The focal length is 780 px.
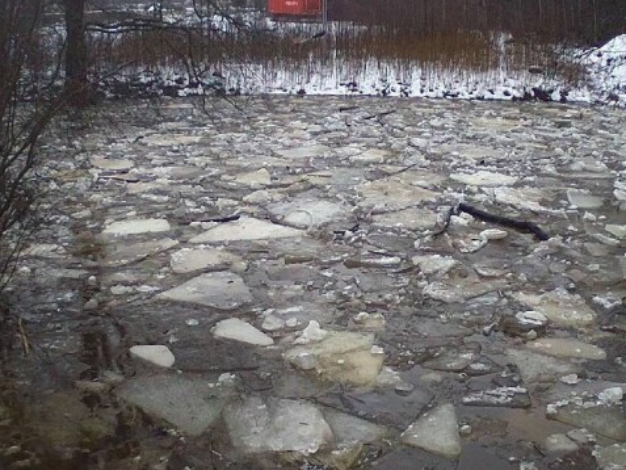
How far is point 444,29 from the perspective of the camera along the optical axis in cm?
1587

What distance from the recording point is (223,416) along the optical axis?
3.43m

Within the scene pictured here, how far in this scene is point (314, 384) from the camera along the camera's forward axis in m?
3.71

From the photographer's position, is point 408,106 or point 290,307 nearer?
point 290,307

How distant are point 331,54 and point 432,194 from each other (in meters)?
9.31

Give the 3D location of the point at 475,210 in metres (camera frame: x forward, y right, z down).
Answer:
(6.32, 1.32, -0.20)

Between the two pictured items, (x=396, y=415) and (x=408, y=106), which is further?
(x=408, y=106)

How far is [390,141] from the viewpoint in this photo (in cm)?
965

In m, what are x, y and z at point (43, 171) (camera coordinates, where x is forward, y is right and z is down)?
(7.81, -2.63, -0.62)

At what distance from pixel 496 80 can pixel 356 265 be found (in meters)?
10.5

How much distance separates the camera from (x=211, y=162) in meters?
8.49

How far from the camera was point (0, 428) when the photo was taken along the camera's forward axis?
3.30 meters

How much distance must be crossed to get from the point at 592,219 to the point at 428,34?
10.2 metres

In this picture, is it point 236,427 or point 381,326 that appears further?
point 381,326

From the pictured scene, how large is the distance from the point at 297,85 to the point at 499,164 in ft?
24.0

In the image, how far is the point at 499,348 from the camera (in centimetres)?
403

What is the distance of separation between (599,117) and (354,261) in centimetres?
779

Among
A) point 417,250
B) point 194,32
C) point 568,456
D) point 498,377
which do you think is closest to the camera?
point 568,456

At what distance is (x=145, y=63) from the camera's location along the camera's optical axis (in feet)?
40.9

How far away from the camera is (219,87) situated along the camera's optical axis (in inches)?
546

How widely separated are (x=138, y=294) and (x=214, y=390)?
1.30 meters

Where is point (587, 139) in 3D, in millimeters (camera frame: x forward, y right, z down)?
(9739, 3450, -1198)

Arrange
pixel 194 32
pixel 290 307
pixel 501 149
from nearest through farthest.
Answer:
1. pixel 290 307
2. pixel 501 149
3. pixel 194 32
